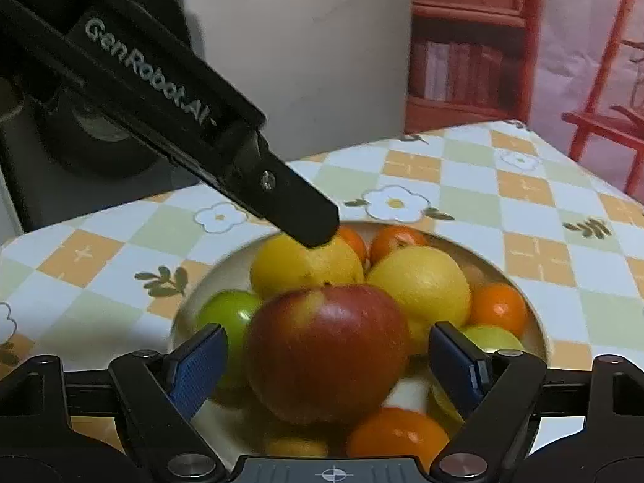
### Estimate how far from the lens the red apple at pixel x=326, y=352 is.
~13.4 cm

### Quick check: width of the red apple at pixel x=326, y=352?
~5.4 cm

